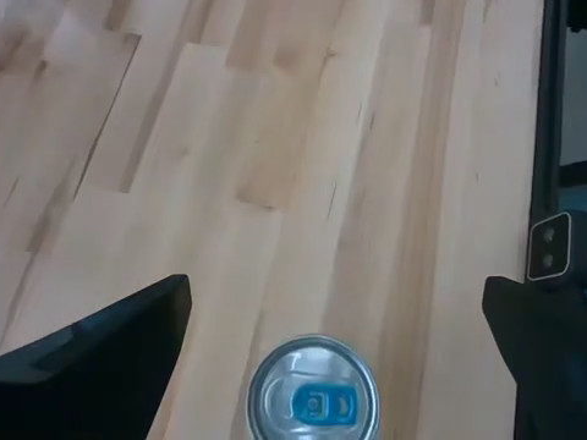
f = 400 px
the upright silver can at (313, 397) / the spot at (61, 201) distance: 28.3 centimeters
range to the spot at (61, 201): 33.2 centimeters
distance the spot at (564, 293) to the spot at (355, 391): 17.8 centimeters
